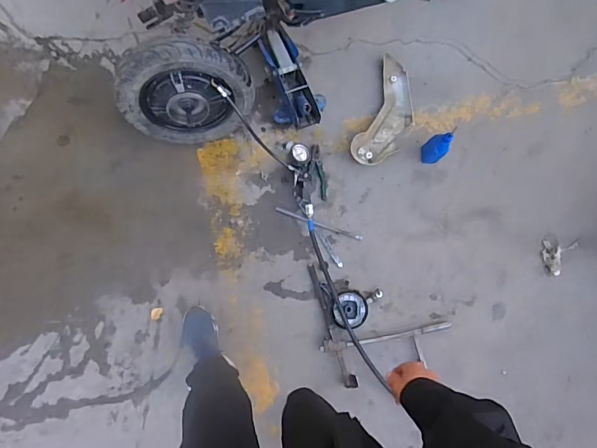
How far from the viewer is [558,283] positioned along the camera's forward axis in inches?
57.18

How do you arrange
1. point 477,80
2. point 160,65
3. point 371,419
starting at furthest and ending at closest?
point 477,80 > point 371,419 > point 160,65

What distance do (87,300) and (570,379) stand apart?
1609 millimetres

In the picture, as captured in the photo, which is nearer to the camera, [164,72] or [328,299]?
[164,72]

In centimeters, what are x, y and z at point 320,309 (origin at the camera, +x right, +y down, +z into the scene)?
(7.0, 27.6, 138.4)

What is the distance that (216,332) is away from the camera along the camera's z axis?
4.409ft

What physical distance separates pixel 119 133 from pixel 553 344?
1619 millimetres

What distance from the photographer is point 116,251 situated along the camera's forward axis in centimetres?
139.6

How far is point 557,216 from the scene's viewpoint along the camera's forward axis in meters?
1.42

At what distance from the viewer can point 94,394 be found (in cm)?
133.5

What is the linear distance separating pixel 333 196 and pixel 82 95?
0.91 m

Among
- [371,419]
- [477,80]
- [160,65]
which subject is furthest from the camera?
[477,80]

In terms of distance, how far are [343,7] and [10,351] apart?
1.45 m

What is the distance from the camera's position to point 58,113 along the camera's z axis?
1422 mm

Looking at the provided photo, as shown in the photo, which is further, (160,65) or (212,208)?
(212,208)

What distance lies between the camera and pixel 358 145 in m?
1.44

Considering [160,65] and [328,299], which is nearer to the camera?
[160,65]

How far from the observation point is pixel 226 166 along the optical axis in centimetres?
142.6

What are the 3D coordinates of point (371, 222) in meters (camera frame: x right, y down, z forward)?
(0.248, -0.006, 1.445)

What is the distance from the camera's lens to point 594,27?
1.52 meters

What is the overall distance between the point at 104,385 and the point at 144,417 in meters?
0.16

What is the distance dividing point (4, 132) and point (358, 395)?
1.42 m

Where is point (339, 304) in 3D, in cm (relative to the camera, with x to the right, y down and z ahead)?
(13.1, 25.8, 137.7)
